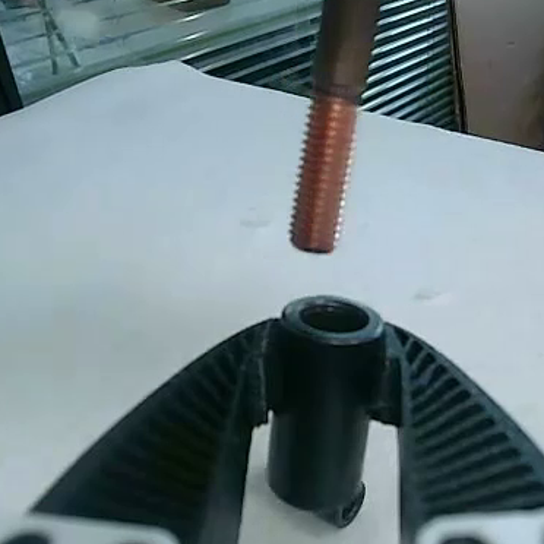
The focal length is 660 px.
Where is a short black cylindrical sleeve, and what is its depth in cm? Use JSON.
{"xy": [322, 446], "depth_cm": 13.4}
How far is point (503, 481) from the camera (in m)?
0.090
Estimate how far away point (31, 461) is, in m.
0.273
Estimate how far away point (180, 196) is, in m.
0.468
